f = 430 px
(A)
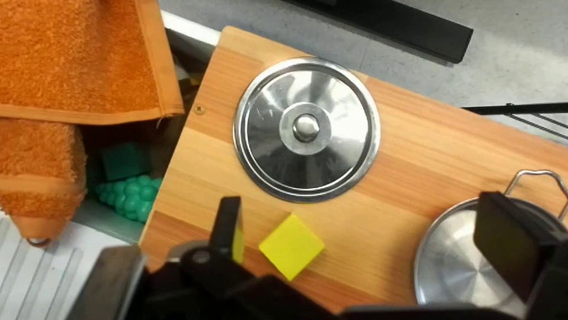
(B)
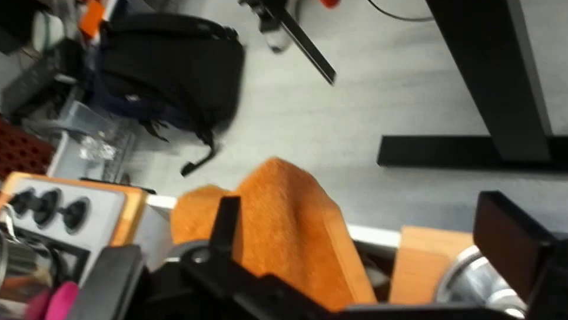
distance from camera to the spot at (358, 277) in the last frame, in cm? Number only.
35.4
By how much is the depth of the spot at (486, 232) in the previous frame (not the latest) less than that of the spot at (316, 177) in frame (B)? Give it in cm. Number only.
99.0
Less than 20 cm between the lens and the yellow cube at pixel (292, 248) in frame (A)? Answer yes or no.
no
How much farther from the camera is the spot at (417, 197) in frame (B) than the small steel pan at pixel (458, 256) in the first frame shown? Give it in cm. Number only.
67.5
